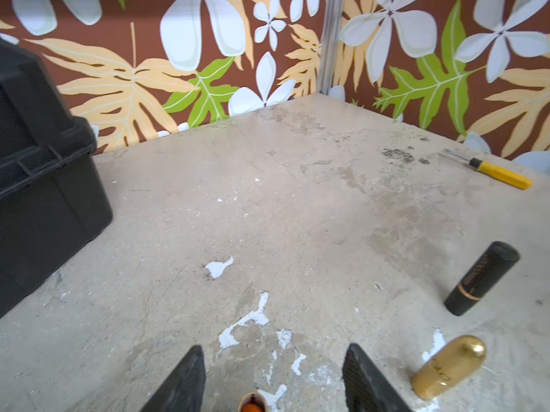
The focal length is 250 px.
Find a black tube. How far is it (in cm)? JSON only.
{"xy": [500, 256], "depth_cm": 19.2}
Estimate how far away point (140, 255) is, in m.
0.275
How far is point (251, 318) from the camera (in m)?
0.230
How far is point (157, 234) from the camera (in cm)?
29.9
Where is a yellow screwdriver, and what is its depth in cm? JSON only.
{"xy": [498, 173], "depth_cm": 41.6}
